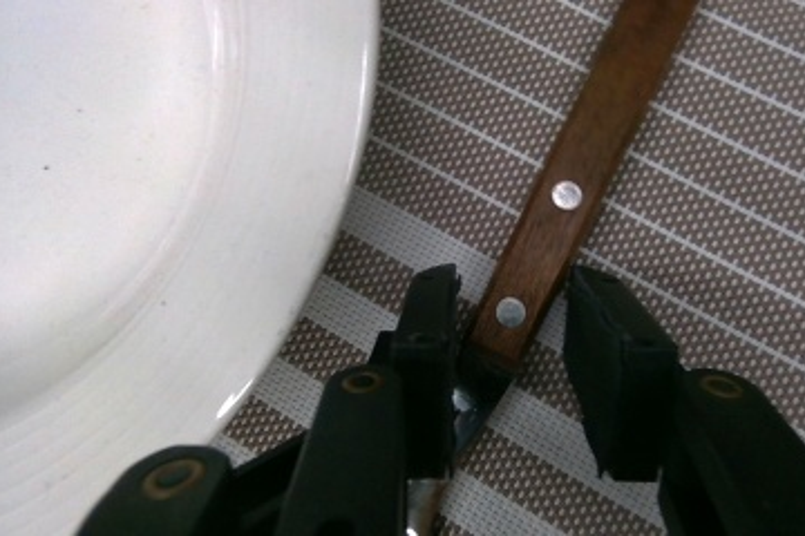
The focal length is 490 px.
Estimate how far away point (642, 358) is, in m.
0.07
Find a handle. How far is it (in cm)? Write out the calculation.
Location: (640, 39)
Opposite edges: (547, 161), (604, 188)
Apparent size = sqrt((604 - 547)^2 + (188 - 161)^2) = 63 px
Physical size: about 1.2 cm
Depth = focal length * physical size / apparent size = 490 * 1.2 / 63 = 9.3 cm
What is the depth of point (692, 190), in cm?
11.5
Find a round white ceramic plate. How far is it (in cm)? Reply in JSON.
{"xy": [180, 106], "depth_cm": 11.9}
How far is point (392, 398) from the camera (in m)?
0.06
